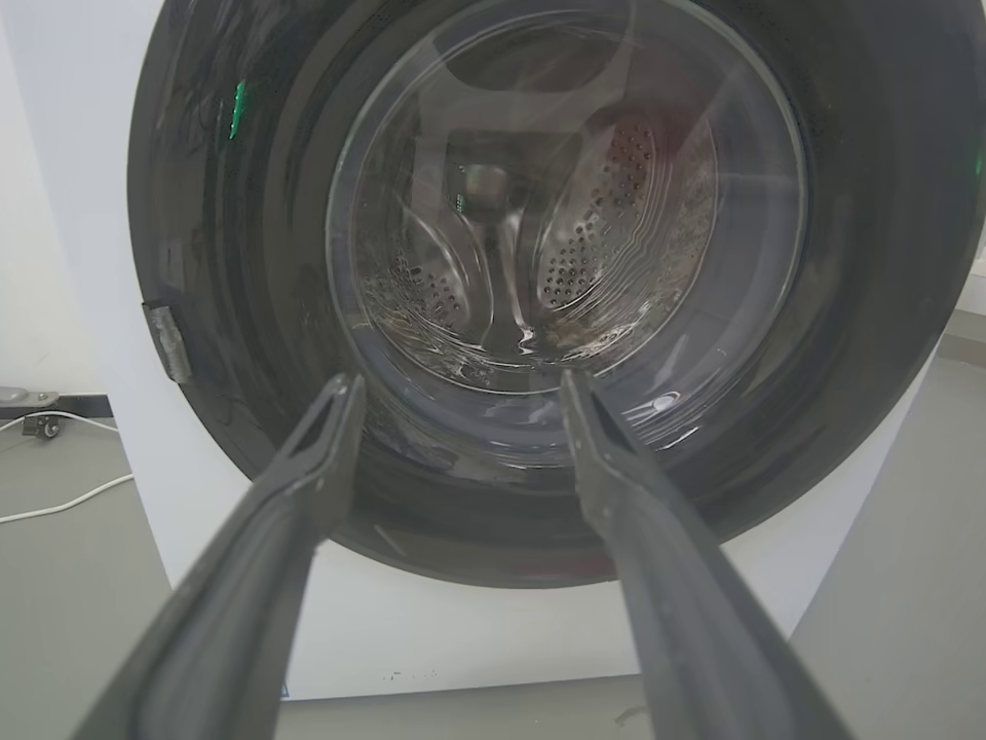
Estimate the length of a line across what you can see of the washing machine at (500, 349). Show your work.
Real size ~ 53.9 cm
Edges: (101, 349), (932, 349)
Size in the image = 932 - 101 = 831 px
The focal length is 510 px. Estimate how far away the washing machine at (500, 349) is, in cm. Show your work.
Depth = focal length * real size / size in the image = 510 * 53.9 / 831 = 33.1 cm
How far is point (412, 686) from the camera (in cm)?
50.9
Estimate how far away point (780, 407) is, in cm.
35.4
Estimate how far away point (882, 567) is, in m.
0.70
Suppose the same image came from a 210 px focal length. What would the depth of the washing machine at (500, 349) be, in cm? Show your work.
Depth = focal length * real size / size in the image = 210 * 53.9 / 831 = 13.6 cm
